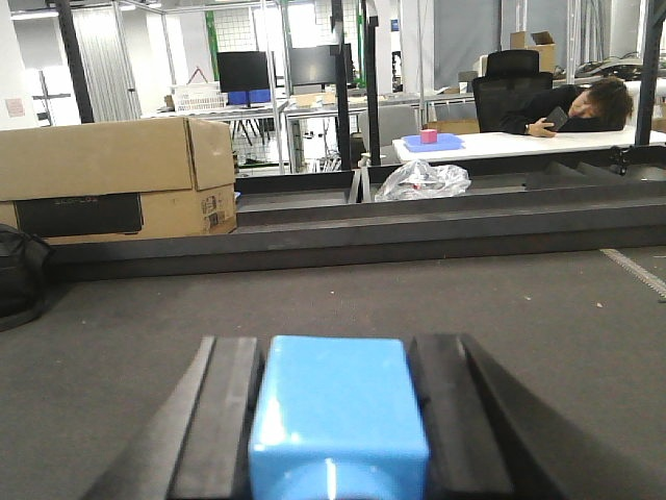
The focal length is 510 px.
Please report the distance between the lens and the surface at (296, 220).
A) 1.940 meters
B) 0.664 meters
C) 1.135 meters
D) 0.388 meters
C) 1.135 meters
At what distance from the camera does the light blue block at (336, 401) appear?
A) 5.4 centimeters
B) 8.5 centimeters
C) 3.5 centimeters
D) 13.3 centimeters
B) 8.5 centimeters
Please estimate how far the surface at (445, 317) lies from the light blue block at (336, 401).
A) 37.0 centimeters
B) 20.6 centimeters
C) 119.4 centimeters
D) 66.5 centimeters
D) 66.5 centimeters
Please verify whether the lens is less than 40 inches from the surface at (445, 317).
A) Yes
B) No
A) Yes
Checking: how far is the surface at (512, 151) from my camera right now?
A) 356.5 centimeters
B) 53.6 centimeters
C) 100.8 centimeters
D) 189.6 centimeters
D) 189.6 centimeters
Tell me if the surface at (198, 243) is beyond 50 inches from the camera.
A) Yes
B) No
B) No
